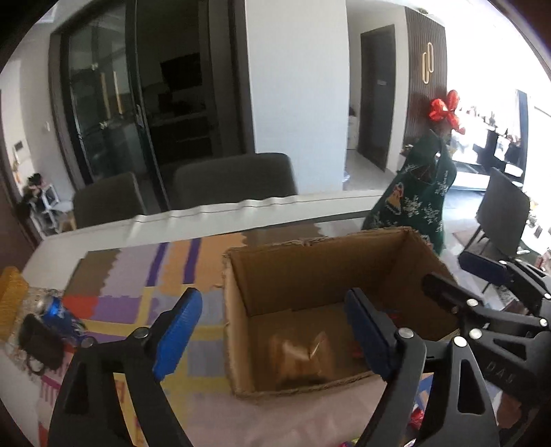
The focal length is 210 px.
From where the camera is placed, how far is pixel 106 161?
1164 millimetres

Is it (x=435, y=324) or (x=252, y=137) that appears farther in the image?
(x=252, y=137)

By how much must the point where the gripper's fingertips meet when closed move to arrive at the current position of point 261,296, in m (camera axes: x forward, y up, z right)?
(0.134, -0.045, -0.015)

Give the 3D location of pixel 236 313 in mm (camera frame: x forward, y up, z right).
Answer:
(200, -80, -36)

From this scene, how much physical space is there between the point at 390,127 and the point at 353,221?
264.0 centimetres

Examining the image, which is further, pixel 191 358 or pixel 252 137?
pixel 252 137

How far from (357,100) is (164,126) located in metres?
2.836

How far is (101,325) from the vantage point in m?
0.273

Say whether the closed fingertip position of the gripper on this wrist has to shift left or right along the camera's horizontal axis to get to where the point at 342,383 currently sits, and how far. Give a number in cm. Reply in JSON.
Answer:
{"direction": "right", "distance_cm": 4.6}

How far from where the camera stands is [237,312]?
7.89 inches

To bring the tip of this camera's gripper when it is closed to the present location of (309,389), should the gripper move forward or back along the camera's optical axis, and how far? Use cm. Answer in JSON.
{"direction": "back", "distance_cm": 2.2}

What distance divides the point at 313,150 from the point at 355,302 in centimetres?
128.5

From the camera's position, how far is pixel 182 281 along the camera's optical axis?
363 mm

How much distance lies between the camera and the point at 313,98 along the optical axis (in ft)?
3.353

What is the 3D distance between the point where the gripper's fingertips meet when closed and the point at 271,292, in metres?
0.136

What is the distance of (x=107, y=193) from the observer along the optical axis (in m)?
0.590

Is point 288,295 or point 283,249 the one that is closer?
point 283,249

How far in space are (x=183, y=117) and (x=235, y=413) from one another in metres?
2.815

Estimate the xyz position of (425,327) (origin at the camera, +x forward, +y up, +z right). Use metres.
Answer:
(0.196, -0.118, 0.191)

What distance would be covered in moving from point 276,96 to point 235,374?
1.230 metres

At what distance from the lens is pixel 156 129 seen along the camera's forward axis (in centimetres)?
221.4

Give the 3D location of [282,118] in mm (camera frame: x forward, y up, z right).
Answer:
(1085, 665, 54)

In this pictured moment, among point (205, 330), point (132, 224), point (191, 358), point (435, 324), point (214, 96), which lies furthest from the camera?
point (214, 96)

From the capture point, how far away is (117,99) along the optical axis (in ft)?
2.960

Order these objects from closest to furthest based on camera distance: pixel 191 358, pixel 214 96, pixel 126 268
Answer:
pixel 191 358
pixel 126 268
pixel 214 96

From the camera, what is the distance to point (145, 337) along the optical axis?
0.227ft

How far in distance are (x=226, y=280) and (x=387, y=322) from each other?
136 millimetres
